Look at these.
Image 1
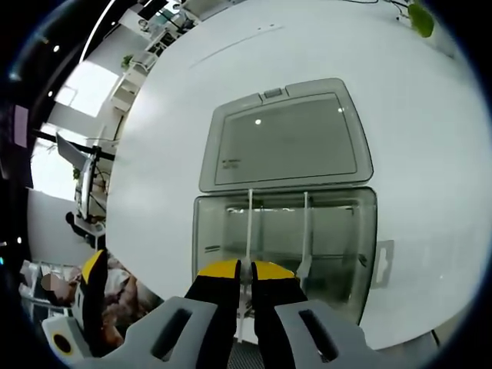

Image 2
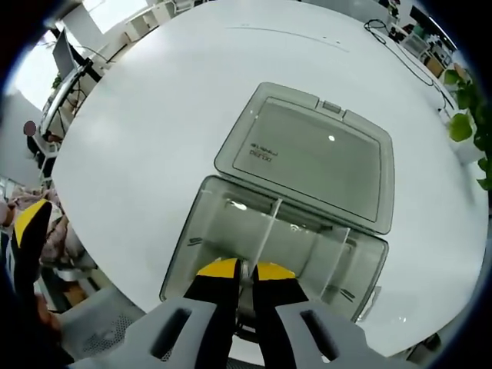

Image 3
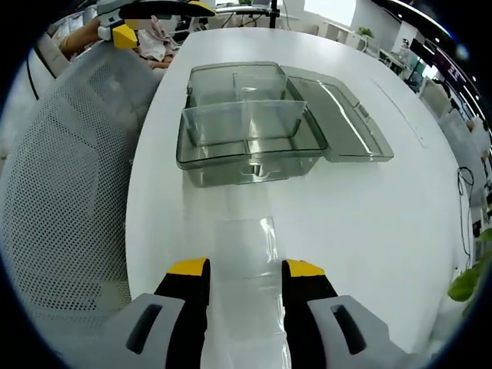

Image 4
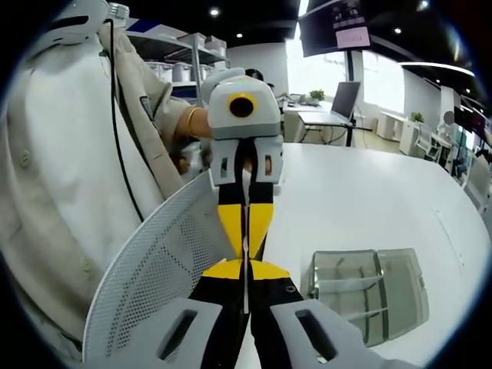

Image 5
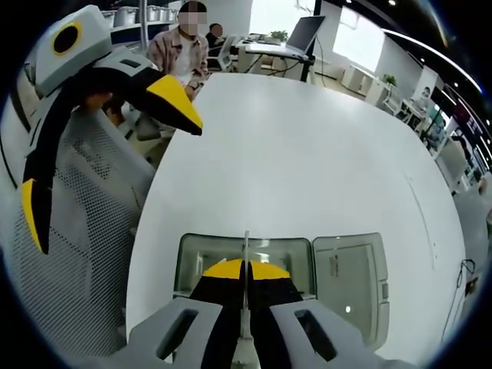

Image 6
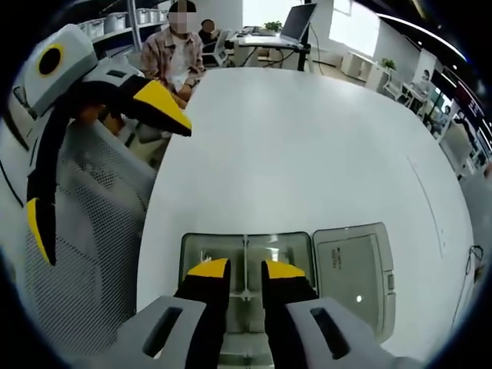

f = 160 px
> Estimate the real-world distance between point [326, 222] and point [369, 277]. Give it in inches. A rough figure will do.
4 inches
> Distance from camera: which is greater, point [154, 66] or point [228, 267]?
point [154, 66]
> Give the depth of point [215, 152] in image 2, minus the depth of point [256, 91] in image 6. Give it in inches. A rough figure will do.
-8 inches
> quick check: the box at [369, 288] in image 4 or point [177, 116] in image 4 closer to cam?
the box at [369, 288] in image 4
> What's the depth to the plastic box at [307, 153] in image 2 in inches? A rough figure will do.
5 inches
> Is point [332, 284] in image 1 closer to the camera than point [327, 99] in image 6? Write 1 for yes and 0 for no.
1
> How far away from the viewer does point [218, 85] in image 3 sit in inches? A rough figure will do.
8 inches
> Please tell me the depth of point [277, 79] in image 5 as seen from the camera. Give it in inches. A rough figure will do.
20 inches
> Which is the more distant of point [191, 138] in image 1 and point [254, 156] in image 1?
point [191, 138] in image 1
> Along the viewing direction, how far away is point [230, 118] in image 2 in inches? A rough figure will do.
7 inches
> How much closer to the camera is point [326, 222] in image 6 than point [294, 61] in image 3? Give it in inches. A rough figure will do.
4 inches
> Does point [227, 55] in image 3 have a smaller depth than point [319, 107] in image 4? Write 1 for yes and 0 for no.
1
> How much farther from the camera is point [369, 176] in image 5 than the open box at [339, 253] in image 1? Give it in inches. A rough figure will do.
5 inches
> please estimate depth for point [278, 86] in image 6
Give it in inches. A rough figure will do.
16 inches
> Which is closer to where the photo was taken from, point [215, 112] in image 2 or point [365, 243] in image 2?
point [365, 243] in image 2
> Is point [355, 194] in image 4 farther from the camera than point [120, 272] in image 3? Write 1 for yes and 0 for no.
1
